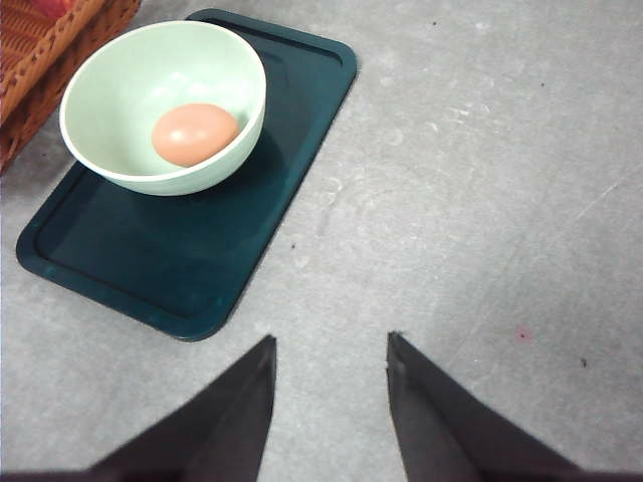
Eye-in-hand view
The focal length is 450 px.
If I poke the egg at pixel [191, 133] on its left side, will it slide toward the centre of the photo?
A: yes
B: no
A
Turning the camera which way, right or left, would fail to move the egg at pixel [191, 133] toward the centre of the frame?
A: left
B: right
B
